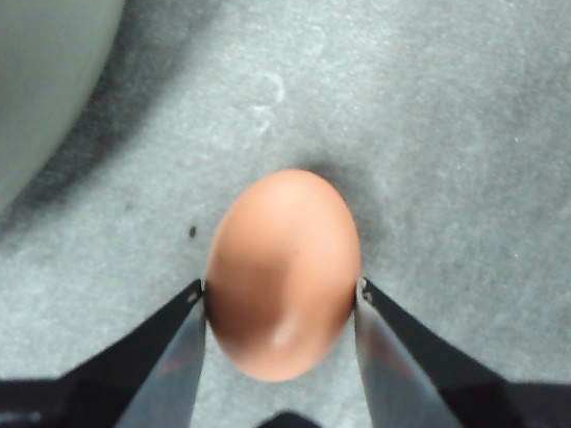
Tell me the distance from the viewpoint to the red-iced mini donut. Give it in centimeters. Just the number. No red-iced mini donut visible
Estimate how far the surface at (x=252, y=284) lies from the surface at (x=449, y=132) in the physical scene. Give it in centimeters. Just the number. 9.0
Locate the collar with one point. No collar in view
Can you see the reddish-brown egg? Yep
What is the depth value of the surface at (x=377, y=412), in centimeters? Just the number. 10.9
